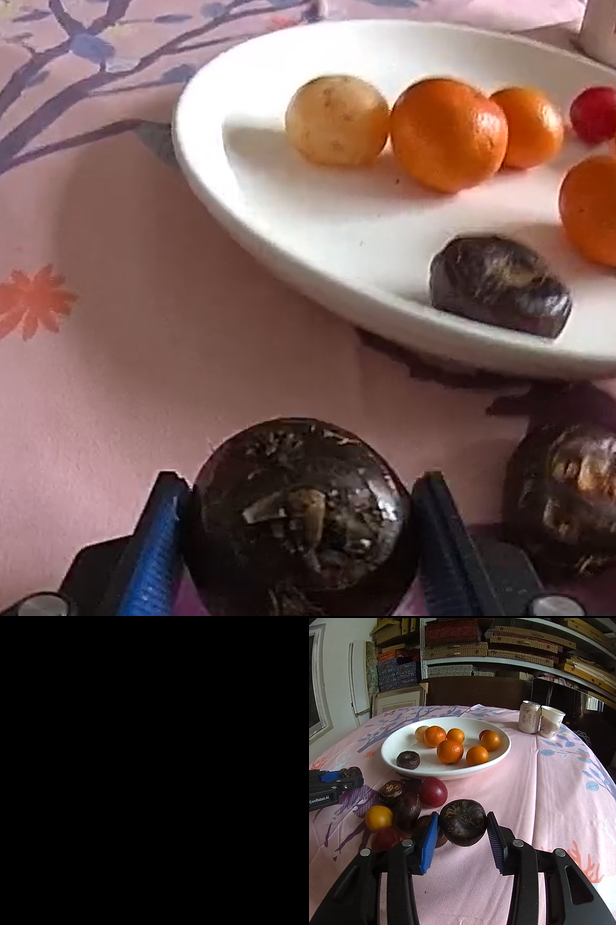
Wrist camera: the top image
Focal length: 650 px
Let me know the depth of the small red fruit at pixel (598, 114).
27.9 cm
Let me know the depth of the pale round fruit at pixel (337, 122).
23.8 cm
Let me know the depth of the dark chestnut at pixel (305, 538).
9.7 cm
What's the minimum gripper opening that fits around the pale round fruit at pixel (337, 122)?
4.1 cm
